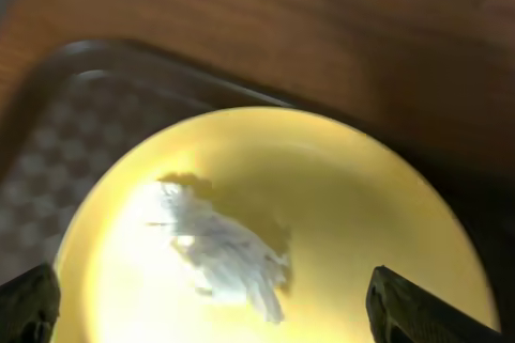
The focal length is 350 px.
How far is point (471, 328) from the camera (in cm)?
6.1
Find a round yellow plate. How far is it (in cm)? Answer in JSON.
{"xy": [351, 225], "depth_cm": 16.1}
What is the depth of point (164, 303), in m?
0.16
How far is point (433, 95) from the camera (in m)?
0.18
